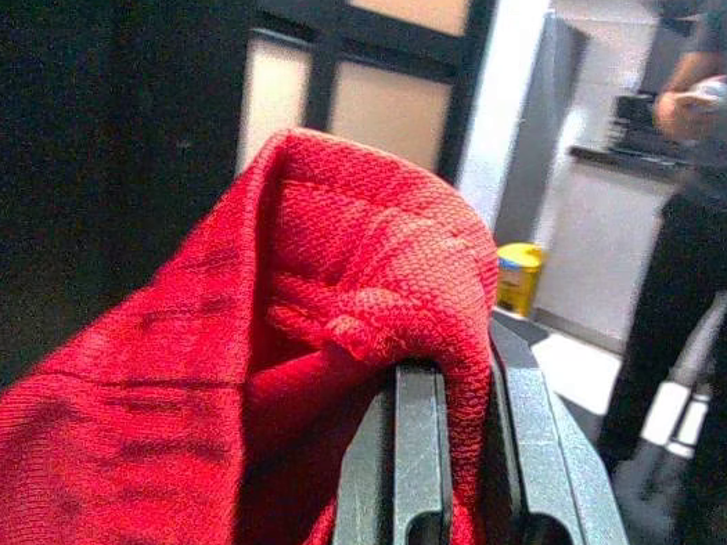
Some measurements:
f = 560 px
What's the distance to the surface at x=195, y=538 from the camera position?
Approx. 3.5 inches.
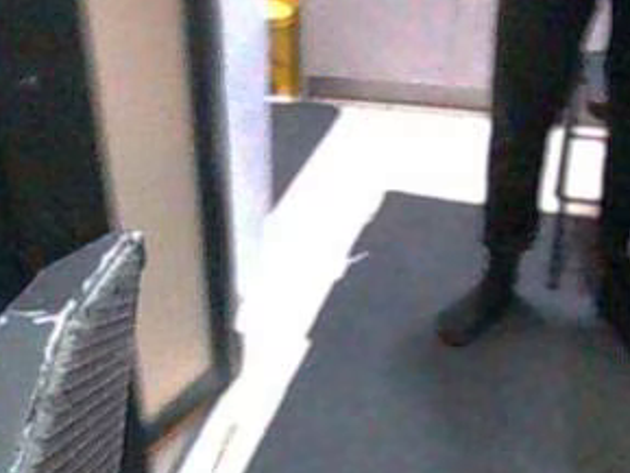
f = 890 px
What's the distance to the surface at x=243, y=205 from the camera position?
Approx. 51.2 inches.
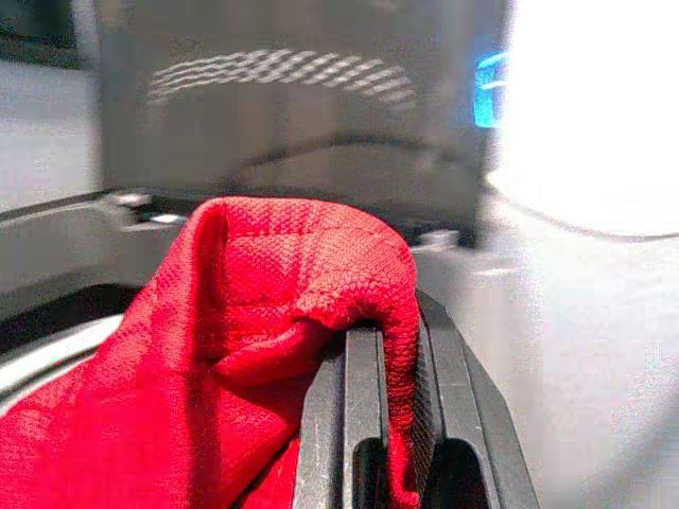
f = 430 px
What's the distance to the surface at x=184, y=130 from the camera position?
Approx. 17.7 inches.
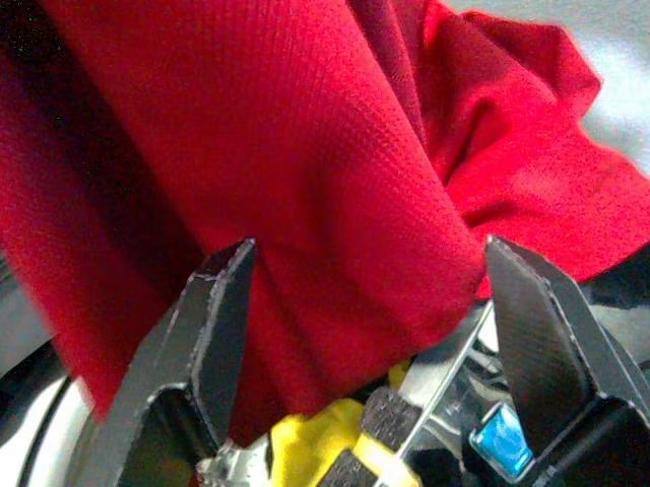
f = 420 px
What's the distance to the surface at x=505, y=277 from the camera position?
Approx. 3.8 inches.
